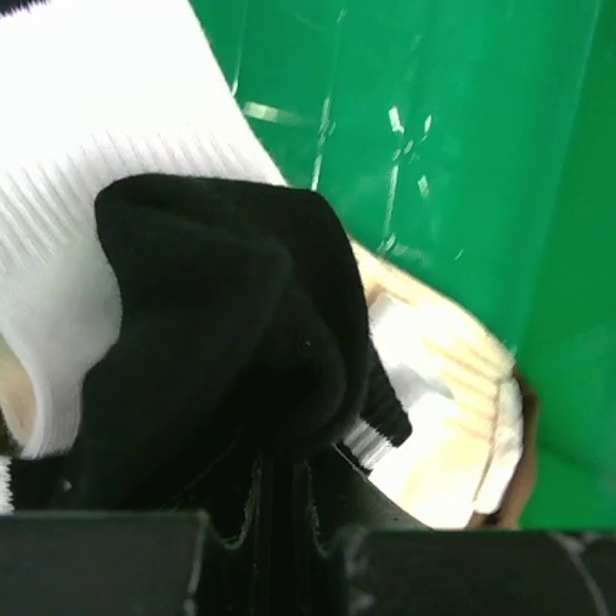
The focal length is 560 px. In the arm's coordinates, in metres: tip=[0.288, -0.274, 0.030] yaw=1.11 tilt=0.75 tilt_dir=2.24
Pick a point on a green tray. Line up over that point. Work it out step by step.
Green tray: pixel (536, 154)
Going straight down, the gripper lands at: (262, 396)
Offset right in the picture ~ 0.093 m
Offset up in the picture ~ 0.073 m
Picture right, in the arm's axes = (cos(yaw), sin(yaw)) = (cos(1.11), sin(1.11)) = (0.445, 0.896)
Picture up, in the arm's axes = (-sin(yaw), cos(yaw)) = (-0.896, 0.445)
Move = offset right * picture right + offset up * picture up = 0.093 * (0.445, 0.896) + 0.073 * (-0.896, 0.445) = (-0.024, 0.116) m
New position = tip + move = (0.288, -0.274) + (-0.024, 0.116) = (0.264, -0.158) m
Length of the move = sqrt((-0.024)**2 + 0.116**2) = 0.118 m
Already lined up (within 0.02 m)? 0.118 >= 0.02, so no
